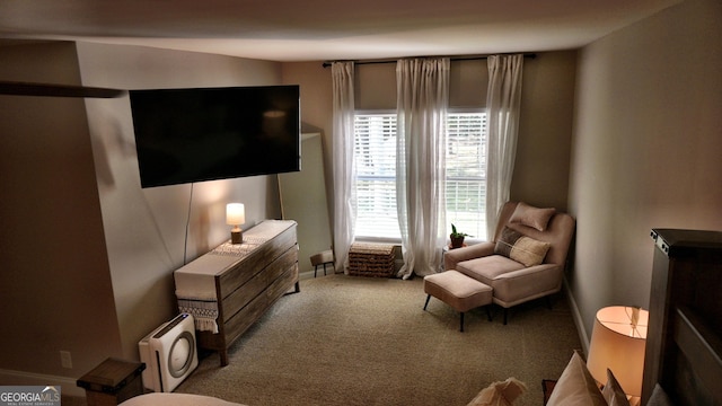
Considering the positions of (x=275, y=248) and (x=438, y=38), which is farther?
(x=275, y=248)

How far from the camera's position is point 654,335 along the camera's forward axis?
146 cm

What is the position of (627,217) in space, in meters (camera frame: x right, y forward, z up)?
(1.50, 2.61, -0.08)

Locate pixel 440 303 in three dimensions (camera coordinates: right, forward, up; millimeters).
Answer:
(778, 4555, -988)

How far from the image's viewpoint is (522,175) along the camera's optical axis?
4930mm

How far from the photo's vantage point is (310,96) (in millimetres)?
5309

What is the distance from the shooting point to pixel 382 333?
400cm

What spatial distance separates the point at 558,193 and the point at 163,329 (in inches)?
155

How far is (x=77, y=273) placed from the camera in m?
3.10

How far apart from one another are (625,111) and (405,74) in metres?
2.53

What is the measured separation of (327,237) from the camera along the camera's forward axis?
17.8ft

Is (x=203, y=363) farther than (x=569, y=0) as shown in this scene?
Yes

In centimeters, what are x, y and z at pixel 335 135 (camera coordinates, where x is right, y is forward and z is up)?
(-28, 520, 75)

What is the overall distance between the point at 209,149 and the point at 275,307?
179cm

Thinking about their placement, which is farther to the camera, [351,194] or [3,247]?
[351,194]

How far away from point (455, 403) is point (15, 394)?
8.39ft

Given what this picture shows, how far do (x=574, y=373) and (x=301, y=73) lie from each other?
4383mm

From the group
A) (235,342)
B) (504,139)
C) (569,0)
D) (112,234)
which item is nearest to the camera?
(569,0)

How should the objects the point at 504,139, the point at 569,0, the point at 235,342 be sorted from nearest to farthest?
the point at 569,0
the point at 235,342
the point at 504,139

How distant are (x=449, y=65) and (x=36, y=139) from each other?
144 inches

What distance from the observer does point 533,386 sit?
3189 millimetres

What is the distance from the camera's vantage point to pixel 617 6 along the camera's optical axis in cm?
215

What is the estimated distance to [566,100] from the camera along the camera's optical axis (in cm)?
468
